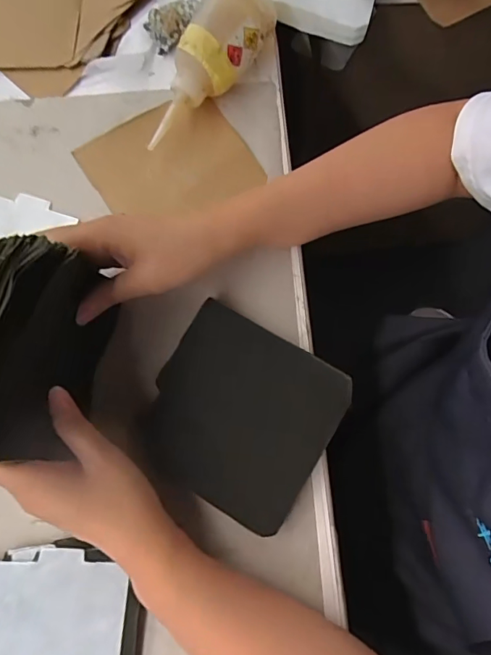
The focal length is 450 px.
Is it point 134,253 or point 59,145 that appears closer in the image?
point 134,253

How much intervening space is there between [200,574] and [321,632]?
0.290 feet

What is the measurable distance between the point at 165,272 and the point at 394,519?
32.5cm

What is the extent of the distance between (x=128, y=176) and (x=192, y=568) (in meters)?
0.319

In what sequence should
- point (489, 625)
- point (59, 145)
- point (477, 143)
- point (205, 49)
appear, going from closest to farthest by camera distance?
point (489, 625) < point (477, 143) < point (205, 49) < point (59, 145)

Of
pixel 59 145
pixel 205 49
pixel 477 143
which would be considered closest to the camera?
pixel 477 143

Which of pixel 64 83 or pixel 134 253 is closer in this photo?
pixel 134 253

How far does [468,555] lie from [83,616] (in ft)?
0.871

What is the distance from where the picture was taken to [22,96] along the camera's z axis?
45.7 cm

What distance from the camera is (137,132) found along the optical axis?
0.417 meters

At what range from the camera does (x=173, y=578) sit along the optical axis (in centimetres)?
29.1

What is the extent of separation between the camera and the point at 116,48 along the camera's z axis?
46.7cm

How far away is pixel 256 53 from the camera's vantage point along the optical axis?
0.416 m

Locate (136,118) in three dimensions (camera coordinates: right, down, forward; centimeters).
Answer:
(-9.7, -19.5, 42.7)

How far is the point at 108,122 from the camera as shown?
0.441 m

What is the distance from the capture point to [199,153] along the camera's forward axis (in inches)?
16.28

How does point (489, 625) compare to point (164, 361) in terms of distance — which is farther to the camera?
point (164, 361)

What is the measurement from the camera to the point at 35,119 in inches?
17.59

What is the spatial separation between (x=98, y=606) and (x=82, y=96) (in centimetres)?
43.3

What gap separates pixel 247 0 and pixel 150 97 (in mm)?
124

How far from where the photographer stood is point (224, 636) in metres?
0.283

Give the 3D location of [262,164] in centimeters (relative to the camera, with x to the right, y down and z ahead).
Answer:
(1.8, -15.2, 41.5)

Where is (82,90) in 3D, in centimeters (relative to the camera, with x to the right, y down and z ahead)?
(-15.5, -23.1, 45.3)
